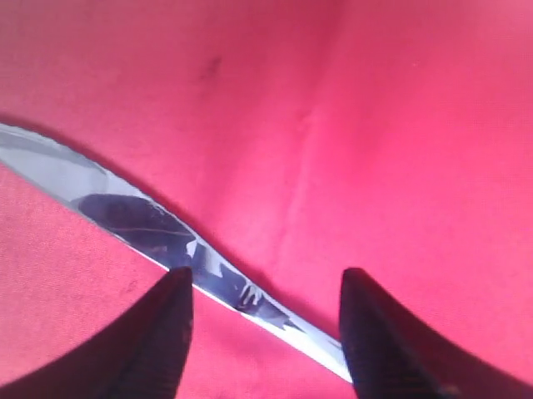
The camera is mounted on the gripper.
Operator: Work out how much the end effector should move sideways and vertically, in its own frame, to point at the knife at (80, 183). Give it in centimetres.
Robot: It's 6.1 centimetres to the left and 2.7 centimetres up.
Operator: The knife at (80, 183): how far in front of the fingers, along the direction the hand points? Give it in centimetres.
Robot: The knife at (80, 183): 2.6 centimetres.
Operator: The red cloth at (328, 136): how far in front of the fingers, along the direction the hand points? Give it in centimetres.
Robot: The red cloth at (328, 136): 5.0 centimetres.
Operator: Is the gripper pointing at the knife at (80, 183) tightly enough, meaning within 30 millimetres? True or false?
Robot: False.
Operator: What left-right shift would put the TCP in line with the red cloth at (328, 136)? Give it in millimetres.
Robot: Around 23 millimetres to the right.
